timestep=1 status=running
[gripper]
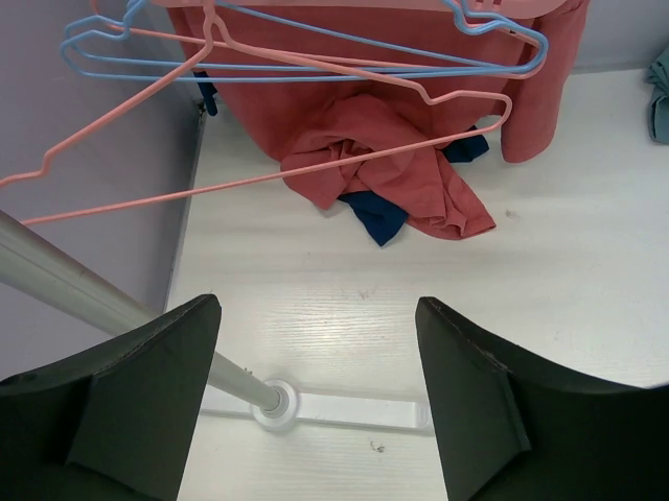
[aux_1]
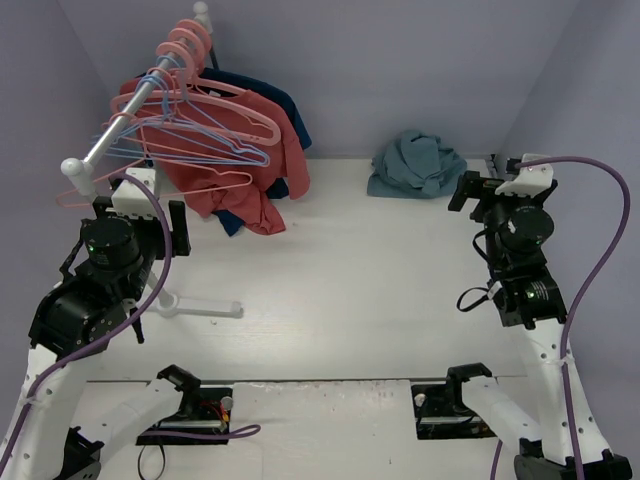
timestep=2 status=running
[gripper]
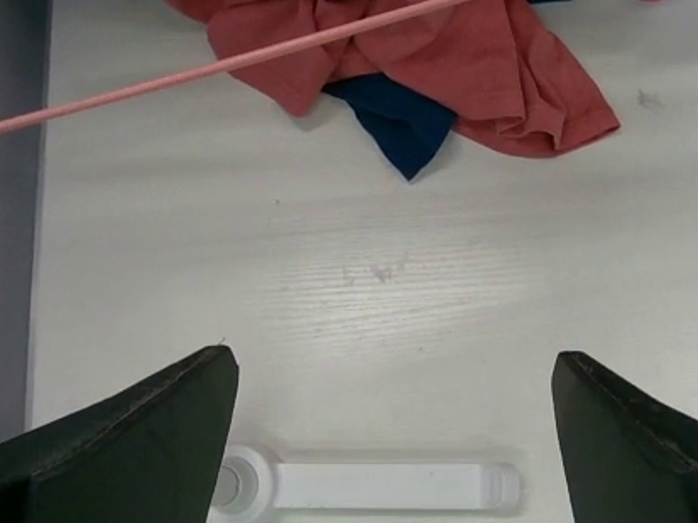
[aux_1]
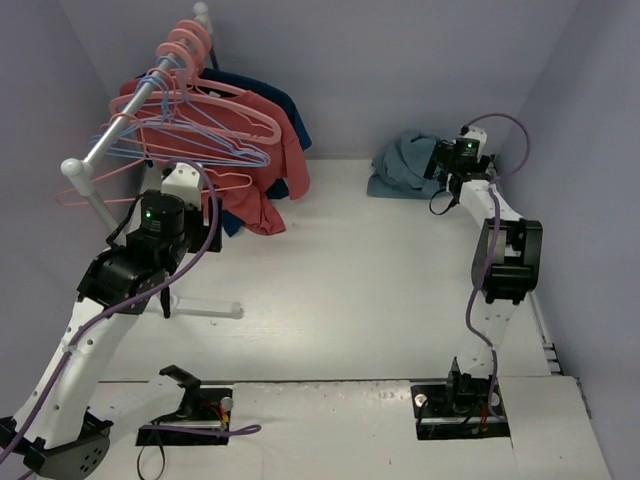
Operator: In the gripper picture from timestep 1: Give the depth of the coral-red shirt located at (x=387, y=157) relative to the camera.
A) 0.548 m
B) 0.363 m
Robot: A
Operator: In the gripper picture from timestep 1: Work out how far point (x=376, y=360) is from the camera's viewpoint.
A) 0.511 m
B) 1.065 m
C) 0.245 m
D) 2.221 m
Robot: A
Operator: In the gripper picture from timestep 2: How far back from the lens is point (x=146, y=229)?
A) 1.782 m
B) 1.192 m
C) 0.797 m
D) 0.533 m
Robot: D
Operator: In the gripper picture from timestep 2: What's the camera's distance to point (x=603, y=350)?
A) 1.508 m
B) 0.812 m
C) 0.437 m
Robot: C
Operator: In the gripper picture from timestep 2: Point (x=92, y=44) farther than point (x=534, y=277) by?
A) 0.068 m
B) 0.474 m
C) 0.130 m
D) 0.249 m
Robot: C
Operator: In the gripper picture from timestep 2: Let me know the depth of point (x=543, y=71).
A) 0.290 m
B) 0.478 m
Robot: B
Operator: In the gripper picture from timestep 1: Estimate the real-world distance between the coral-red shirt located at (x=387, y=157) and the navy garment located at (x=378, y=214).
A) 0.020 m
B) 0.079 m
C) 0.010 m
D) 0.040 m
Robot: B
